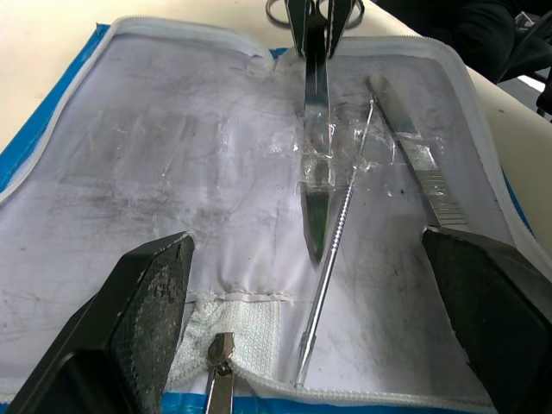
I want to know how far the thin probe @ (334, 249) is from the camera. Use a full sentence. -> The picture puts the thin probe @ (334, 249) at a depth of 10.0 centimetres.
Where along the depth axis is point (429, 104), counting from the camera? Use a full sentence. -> The range from the camera to point (429, 104) is 15.3 centimetres.
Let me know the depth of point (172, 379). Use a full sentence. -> The picture puts point (172, 379) at a depth of 7.7 centimetres.
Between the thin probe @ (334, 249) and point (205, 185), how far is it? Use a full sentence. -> From point (205, 185) to the thin probe @ (334, 249) it is 4.7 centimetres.
